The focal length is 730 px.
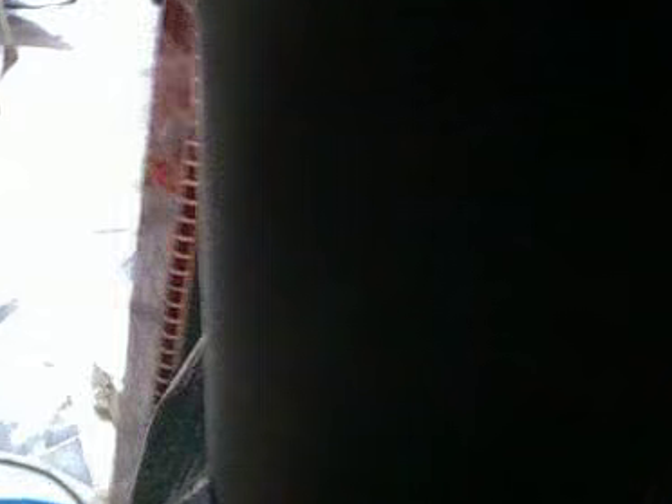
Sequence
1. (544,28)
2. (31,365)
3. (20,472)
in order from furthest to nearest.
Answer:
(31,365)
(20,472)
(544,28)

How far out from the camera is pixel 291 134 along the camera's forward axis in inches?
2.37

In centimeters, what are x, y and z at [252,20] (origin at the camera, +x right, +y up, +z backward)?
(-0.7, 1.9, -5.8)

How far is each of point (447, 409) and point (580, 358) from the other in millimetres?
12

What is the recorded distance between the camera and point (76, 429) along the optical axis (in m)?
1.136

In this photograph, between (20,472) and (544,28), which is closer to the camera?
(544,28)

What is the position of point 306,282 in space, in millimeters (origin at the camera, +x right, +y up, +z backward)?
(-3, -3, -65)

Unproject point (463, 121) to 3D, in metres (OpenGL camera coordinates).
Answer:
(0.010, 0.010, -0.059)

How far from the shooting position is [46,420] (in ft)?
3.732

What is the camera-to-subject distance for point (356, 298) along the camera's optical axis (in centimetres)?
6.5

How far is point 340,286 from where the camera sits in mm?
65

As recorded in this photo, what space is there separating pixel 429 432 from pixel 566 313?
0.65 inches

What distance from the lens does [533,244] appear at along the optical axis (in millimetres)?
62

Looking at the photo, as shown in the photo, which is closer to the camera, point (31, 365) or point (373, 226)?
point (373, 226)

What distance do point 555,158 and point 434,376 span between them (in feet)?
0.071

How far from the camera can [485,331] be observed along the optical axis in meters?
0.064

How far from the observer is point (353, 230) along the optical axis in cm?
6.2

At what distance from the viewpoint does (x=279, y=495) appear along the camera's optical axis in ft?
0.242

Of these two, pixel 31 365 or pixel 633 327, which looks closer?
pixel 633 327

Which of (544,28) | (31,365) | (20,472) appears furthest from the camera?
(31,365)

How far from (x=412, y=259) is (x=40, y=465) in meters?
1.138
